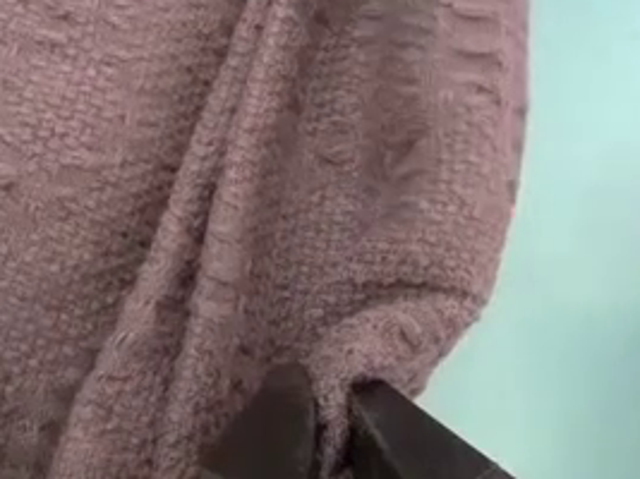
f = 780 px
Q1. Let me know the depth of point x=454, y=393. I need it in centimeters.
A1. Roughly 14.3 cm from the viewpoint.

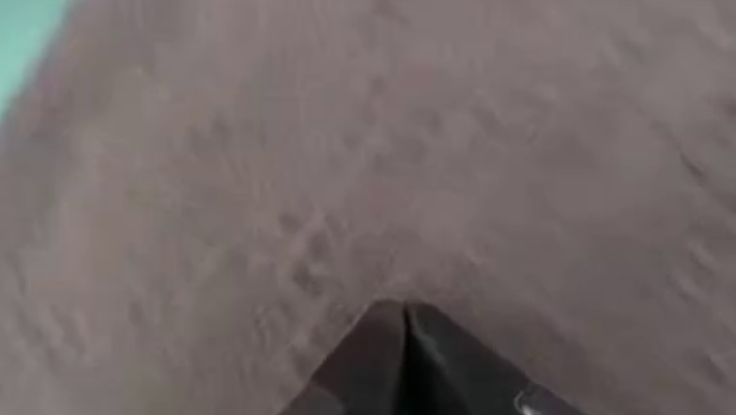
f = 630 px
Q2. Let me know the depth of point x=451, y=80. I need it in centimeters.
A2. Roughly 11.8 cm from the viewpoint.

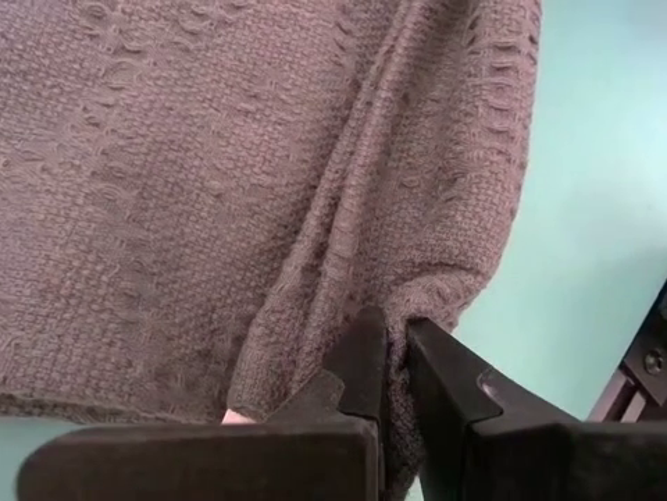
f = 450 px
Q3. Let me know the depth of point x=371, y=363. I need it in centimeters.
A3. Roughly 7.6 cm from the viewpoint.

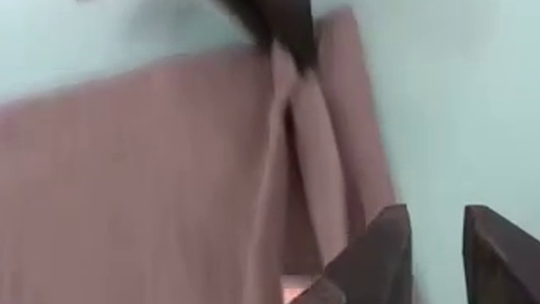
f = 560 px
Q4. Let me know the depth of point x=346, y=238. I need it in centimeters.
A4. Roughly 22.5 cm from the viewpoint.

